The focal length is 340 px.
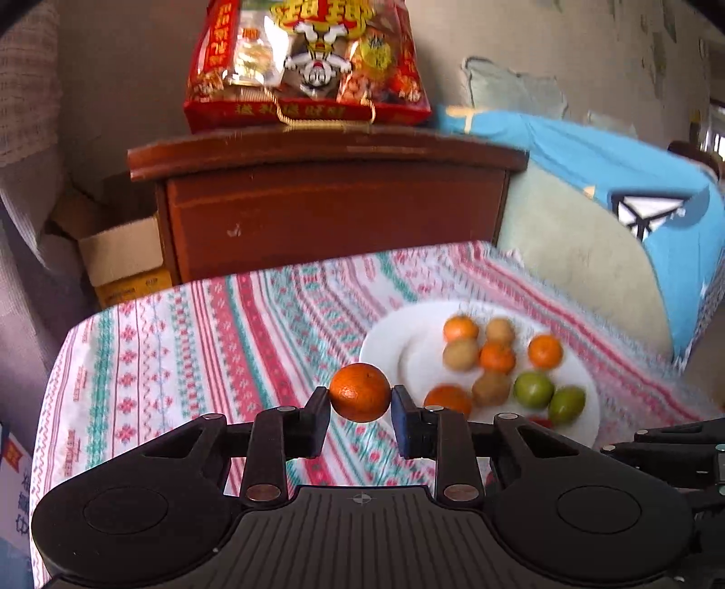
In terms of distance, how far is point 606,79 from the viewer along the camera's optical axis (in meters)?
0.828

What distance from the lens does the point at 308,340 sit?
0.285m

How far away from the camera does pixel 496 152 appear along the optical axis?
1.258ft

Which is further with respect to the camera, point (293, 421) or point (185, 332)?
point (185, 332)

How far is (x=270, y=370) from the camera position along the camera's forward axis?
253 mm

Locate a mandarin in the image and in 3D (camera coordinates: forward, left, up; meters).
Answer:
(359,393), at (0.150, 0.002, -0.036)

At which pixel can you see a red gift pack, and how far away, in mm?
(308, 64), 395 mm

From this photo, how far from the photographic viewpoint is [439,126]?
551mm

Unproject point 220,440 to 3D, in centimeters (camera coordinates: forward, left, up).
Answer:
(8.6, 4.1, -3.6)

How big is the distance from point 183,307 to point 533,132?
0.495m

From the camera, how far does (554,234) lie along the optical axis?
406 mm

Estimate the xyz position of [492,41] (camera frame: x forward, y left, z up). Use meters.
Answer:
(0.652, -0.353, 0.746)

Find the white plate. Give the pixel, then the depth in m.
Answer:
[398,357], 0.267 m

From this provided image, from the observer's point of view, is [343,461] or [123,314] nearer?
[343,461]

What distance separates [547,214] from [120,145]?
775 millimetres

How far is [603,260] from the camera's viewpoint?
1.125 feet

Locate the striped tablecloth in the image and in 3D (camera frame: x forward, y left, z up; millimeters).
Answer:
[190,363], at (250, 143, -41)

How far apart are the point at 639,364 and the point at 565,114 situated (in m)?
0.837

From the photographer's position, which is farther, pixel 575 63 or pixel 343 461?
pixel 575 63

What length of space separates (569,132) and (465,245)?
0.734 ft

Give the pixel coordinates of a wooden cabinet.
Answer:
(335, 207)

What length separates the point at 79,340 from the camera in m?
0.239
